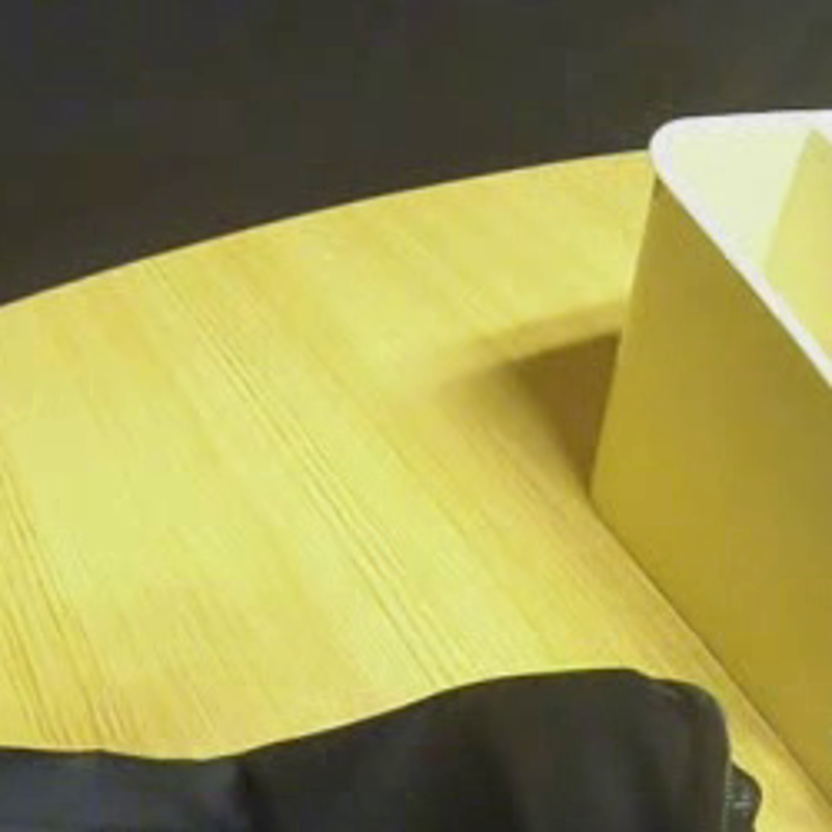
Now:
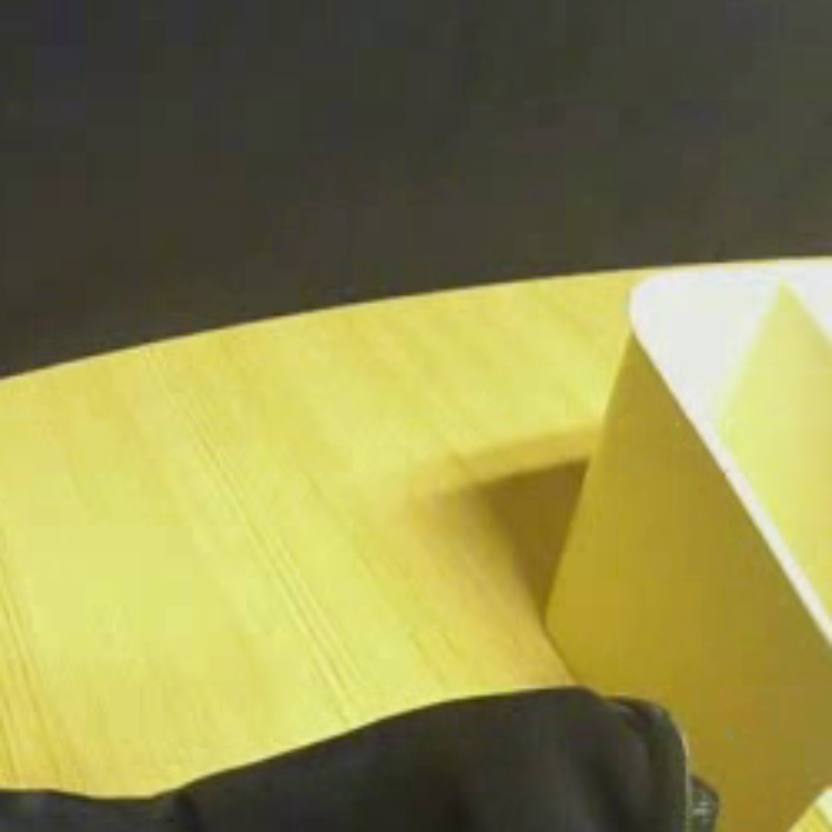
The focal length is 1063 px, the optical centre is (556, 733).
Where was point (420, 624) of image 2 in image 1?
[460, 509]
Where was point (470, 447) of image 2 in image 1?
[496, 328]
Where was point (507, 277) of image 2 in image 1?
[517, 164]
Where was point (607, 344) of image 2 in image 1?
[627, 216]
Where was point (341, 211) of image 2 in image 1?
[337, 105]
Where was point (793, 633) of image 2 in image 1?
out of view
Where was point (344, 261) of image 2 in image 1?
[346, 156]
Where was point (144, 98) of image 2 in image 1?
[118, 4]
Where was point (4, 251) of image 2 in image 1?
out of view
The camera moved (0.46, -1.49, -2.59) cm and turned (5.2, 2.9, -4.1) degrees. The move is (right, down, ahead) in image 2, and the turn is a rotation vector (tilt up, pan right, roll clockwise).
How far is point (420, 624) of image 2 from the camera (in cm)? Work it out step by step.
In image 1: (460, 509)
Lens distortion: too large to triangulate
Depth by eye ≈ 49.3 cm
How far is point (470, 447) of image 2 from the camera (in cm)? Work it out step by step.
In image 1: (496, 328)
Lens distortion: too large to triangulate
Depth by eye ≈ 57.4 cm
